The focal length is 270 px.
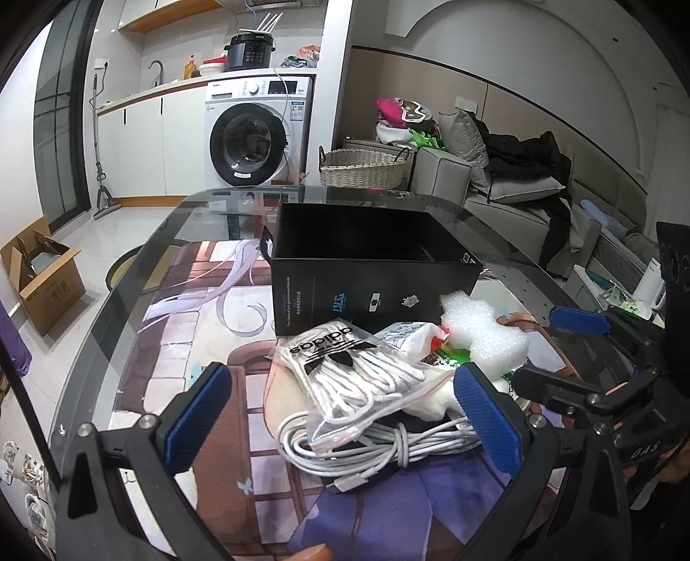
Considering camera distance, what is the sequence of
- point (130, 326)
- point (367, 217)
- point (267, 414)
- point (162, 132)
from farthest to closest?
point (162, 132)
point (367, 217)
point (130, 326)
point (267, 414)

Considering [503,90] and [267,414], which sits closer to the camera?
[267,414]

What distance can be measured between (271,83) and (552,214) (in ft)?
5.758

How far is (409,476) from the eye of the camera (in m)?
0.131

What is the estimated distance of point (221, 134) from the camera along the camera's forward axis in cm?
117.0

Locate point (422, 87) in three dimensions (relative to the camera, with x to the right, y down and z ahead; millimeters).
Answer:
(558, -1418, 1430)

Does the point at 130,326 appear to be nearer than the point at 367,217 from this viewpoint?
Yes

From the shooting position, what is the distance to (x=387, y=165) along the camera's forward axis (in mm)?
1133

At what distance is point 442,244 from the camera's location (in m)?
0.272

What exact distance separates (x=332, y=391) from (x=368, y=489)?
7.0 centimetres

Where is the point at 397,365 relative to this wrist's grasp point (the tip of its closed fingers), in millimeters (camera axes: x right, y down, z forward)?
(29, 8, 7)

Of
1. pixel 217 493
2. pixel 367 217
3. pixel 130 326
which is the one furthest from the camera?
pixel 367 217

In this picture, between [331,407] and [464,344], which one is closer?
[331,407]

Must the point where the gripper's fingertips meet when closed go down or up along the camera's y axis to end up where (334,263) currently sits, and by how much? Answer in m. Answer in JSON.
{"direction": "up", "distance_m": 0.052}

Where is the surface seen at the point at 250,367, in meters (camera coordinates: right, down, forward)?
(-0.071, 0.060, 0.186)

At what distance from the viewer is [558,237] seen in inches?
47.29

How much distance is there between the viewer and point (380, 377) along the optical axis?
0.130 metres

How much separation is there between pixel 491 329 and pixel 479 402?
0.287 feet

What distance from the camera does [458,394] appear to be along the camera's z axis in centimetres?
10.3

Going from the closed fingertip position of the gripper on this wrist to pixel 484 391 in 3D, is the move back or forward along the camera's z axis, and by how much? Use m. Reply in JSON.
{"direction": "back", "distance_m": 0.047}

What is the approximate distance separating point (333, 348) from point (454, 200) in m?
1.261

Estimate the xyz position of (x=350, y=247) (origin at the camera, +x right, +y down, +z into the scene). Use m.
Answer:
(0.008, -0.046, 0.309)

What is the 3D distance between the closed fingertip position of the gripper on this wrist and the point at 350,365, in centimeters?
1.4

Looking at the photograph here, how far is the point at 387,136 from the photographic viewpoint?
4.584 feet

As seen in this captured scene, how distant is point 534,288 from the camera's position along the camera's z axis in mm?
345

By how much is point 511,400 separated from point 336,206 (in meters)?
0.248

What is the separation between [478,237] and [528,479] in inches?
20.36
